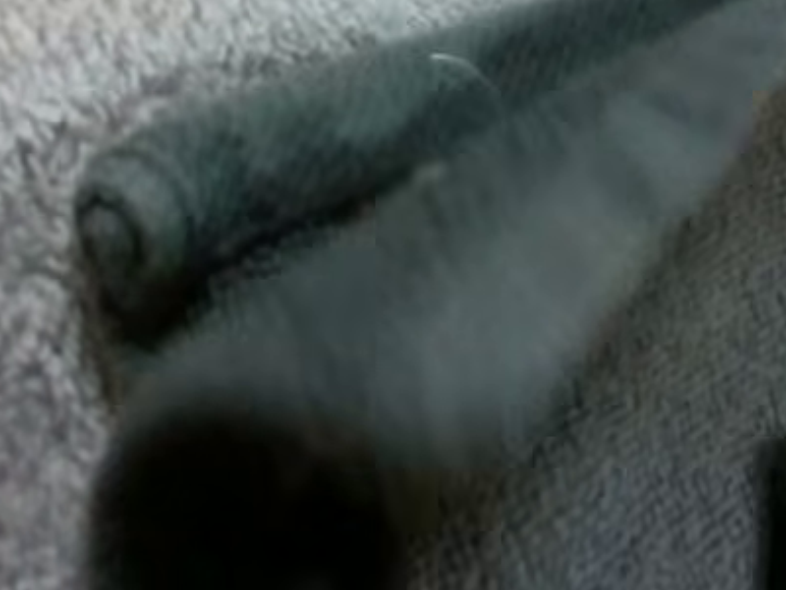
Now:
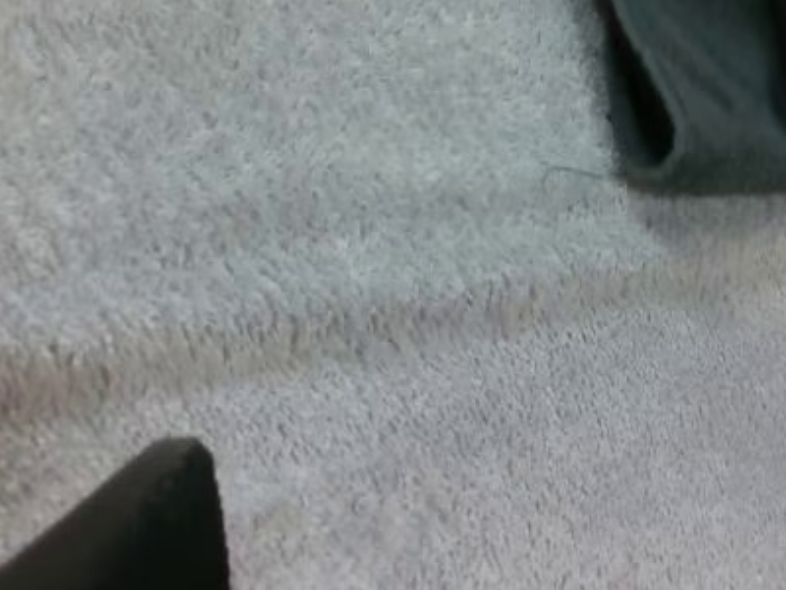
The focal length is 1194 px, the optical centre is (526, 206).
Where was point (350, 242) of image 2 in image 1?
out of view
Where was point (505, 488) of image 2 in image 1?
out of view
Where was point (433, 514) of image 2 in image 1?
out of view
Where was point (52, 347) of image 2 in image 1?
out of view
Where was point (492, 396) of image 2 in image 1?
out of view
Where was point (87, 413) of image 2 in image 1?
out of view
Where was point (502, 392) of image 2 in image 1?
out of view
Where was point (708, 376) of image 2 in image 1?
out of view
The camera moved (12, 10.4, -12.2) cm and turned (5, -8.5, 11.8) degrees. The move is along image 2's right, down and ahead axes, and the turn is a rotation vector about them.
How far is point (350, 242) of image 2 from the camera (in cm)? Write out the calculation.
Same point in image 1: out of view, so can't triangulate
Estimated depth ≈ 29.3 cm
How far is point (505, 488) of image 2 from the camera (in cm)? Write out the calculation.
Same point in image 1: out of view, so can't triangulate
Estimated depth ≈ 30.9 cm
